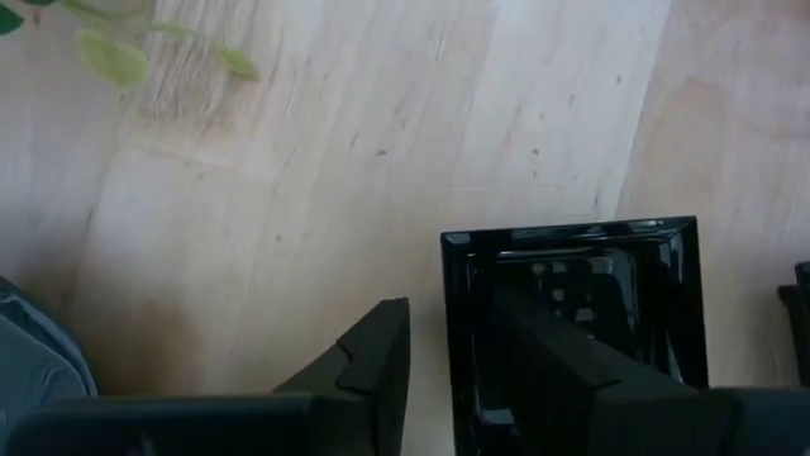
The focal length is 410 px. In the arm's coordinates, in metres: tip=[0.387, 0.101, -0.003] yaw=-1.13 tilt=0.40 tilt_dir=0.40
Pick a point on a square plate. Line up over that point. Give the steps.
Square plate: at (570, 304)
Spot straight below the gripper: (446, 303)
Offset right in the image ≈ 0.029 m
Offset up in the image ≈ 0.002 m
Image right, in the arm's axes = (cos(yaw), sin(yaw)) = (cos(-1.13), sin(-1.13)) = (0.427, -0.904)
Image up, in the arm's axes = (-sin(yaw), cos(yaw)) = (0.904, 0.427)
Move = offset right × image right + offset up × image up = 0.029 × (0.427, -0.904) + 0.002 × (0.904, 0.427) = (0.014, -0.025) m
Target = tip + move = (0.387, 0.101) + (0.014, -0.025) = (0.401, 0.076) m
Distance to move = √(0.014² + (-0.025)²) = 0.029 m
Already lined up (within 0.02 m)? 0.029 ≥ 0.02, so no
